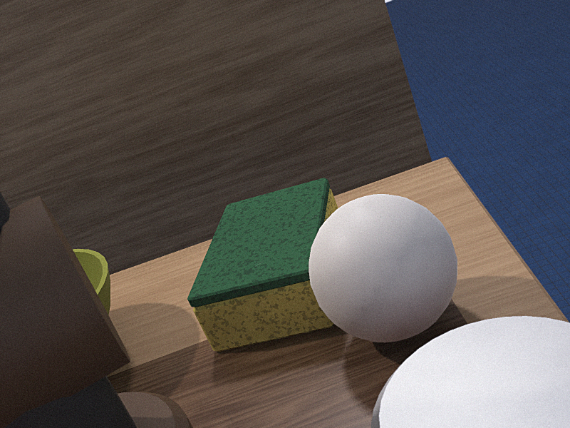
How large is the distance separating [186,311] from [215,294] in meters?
0.074

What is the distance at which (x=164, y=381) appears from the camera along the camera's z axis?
35.0cm

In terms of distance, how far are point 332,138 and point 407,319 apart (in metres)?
0.366

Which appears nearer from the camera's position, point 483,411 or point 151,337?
point 483,411

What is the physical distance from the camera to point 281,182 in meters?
0.649

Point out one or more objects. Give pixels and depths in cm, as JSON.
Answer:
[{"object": "ball", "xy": [382, 268], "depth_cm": 27.7}]

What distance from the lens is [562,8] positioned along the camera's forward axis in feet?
10.134

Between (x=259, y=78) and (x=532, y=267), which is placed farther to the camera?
(x=532, y=267)

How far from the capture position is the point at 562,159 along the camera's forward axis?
1.923 metres

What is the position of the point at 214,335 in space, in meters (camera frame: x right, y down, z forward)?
(-0.035, 0.060, 0.349)

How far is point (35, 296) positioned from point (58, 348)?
0.017m

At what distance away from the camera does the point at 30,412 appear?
0.721ft

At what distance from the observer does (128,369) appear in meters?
0.371

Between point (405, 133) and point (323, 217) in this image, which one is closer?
point (323, 217)

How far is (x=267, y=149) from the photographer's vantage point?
634 millimetres

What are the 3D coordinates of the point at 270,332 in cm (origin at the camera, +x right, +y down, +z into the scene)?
(-0.7, 5.8, 34.3)

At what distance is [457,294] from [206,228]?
0.372m

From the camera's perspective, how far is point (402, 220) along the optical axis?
285 mm
